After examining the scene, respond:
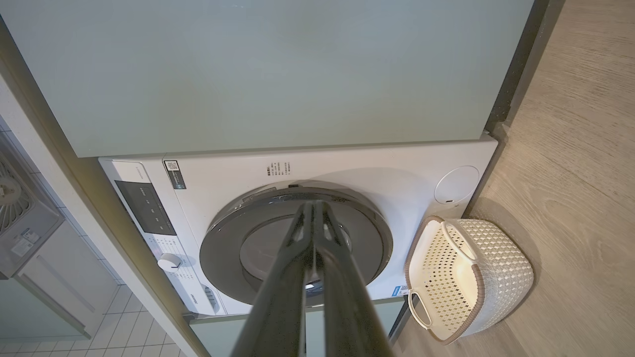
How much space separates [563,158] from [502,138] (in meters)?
0.127

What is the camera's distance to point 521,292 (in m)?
0.435

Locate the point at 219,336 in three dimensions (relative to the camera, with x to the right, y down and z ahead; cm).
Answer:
(-35.2, 57.7, 86.3)

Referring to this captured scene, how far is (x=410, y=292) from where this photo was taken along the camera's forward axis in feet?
2.191

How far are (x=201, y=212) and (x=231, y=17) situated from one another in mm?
361

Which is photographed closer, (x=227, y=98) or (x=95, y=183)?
(x=227, y=98)

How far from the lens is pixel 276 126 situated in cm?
41.6

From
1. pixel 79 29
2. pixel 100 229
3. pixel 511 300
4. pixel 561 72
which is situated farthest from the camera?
pixel 100 229

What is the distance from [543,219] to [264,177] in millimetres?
532

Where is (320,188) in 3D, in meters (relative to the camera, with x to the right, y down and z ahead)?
(0.008, 0.020, 0.463)

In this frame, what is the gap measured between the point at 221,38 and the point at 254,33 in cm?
4.6

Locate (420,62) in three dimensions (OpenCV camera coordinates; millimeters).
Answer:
(170, -187, 386)

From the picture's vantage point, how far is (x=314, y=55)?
1.186ft

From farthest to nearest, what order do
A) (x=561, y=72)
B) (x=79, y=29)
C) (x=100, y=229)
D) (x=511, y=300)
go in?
(x=100, y=229), (x=511, y=300), (x=561, y=72), (x=79, y=29)

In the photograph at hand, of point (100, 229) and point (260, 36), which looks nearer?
point (260, 36)

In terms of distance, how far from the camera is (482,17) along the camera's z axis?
14.11 inches

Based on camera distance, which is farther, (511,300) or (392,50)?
(511,300)

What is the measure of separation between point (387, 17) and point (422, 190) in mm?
356

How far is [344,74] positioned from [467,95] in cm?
23.4

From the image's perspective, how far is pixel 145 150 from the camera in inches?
16.03

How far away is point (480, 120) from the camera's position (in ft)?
1.510

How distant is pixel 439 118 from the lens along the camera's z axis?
1.464ft

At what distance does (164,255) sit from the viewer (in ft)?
1.941
